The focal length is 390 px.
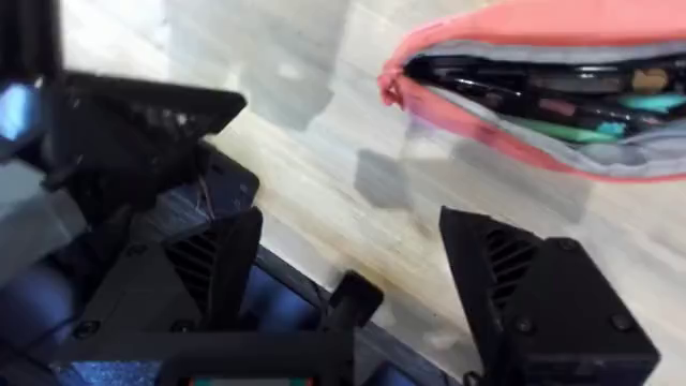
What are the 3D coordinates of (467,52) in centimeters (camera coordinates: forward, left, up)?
(23.2, -7.1, 8.0)

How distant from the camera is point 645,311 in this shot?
0.324 m

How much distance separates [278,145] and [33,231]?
0.208 m

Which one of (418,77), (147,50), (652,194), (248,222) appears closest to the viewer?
(248,222)

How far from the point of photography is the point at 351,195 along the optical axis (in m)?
0.386

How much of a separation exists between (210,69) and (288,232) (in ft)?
0.612

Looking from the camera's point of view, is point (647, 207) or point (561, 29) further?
point (647, 207)

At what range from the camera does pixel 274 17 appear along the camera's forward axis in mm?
359

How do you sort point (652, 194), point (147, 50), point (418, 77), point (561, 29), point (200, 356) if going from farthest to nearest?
point (147, 50) > point (652, 194) > point (418, 77) > point (561, 29) > point (200, 356)

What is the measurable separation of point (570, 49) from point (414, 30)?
0.131m

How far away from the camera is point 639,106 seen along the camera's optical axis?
252 millimetres

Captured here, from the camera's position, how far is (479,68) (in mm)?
274

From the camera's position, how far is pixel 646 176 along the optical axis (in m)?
0.217

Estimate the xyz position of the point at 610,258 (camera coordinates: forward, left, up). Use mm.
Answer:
(321, -215, -59)

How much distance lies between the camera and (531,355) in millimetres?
102

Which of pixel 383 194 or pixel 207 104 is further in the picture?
pixel 383 194

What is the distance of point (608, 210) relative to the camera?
1.022 feet

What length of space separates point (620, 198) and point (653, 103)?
0.088m

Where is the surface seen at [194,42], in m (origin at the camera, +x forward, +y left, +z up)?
(0.395, 0.154, 0.147)

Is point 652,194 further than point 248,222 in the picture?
Yes

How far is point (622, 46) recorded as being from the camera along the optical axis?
0.716 feet

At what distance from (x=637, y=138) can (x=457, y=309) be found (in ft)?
0.707

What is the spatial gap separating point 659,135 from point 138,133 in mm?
306
